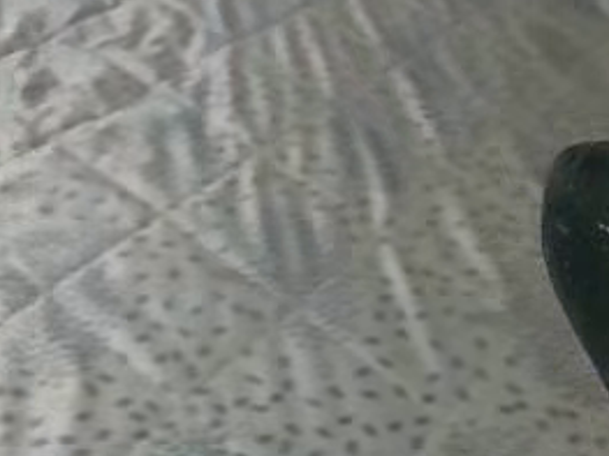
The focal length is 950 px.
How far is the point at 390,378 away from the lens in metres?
0.534

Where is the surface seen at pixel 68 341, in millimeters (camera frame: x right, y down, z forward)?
(-124, 60, 494)

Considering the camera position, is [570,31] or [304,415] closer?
[304,415]

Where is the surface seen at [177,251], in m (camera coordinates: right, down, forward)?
(-0.076, 0.014, 0.557)

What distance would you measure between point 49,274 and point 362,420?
0.609ft

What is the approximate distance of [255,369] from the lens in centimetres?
51.3

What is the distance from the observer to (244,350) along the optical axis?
1.706ft

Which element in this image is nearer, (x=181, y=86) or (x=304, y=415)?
(x=304, y=415)

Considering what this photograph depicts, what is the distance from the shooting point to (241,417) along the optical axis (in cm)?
49.1

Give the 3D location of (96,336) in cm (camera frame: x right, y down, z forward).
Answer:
(-11.1, 5.8, 50.0)

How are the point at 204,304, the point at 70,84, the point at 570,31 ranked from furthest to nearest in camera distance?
the point at 570,31
the point at 70,84
the point at 204,304

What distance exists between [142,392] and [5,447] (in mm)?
74

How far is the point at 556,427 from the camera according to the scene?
541mm

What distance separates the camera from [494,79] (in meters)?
0.782

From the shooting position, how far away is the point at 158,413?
47.9 centimetres

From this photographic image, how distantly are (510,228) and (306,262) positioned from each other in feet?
0.511

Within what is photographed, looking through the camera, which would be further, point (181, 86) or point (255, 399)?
point (181, 86)

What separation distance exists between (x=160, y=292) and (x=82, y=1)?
0.976 feet

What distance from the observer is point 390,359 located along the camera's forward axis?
54.4 cm

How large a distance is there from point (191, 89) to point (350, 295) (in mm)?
203

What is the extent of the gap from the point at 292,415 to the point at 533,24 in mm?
510

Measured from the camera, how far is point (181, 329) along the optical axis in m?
0.519

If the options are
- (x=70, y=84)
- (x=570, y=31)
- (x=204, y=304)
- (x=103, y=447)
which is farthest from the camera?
(x=570, y=31)
